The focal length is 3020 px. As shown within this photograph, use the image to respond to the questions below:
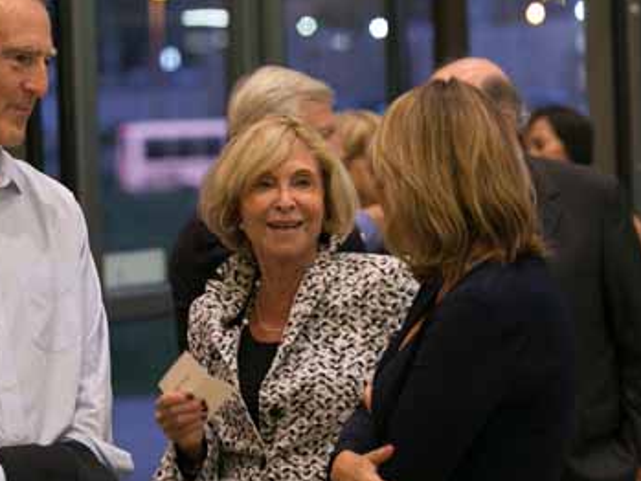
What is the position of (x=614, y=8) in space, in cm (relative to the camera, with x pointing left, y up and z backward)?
(-100, 79, -1029)

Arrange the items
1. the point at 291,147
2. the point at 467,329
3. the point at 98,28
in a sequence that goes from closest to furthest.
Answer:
the point at 467,329
the point at 291,147
the point at 98,28

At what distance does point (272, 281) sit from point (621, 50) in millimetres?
4204

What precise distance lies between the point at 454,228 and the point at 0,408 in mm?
804

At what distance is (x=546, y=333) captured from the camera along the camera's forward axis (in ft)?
16.1

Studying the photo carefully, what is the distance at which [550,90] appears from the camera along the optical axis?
12.6m

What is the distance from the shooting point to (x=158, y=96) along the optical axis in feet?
37.2

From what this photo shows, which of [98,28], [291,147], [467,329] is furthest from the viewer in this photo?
[98,28]

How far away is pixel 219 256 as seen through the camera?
6.79m

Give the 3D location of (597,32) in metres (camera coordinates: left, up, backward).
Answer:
(-0.96, 0.72, -10.44)

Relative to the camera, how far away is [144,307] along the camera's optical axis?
1061cm

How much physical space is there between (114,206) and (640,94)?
2.03 meters

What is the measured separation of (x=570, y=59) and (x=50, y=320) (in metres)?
7.55

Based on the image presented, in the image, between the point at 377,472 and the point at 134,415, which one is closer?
the point at 377,472

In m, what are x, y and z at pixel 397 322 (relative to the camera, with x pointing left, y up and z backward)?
(-0.15, -0.16, -6.02)

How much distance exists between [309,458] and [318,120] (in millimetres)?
1667

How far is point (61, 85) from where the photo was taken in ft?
27.1

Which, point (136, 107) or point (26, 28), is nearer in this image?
point (26, 28)

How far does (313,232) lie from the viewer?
6.20 metres

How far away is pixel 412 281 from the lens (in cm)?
607

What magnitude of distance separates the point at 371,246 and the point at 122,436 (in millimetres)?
3019

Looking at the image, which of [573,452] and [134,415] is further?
[134,415]

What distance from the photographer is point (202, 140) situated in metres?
11.5
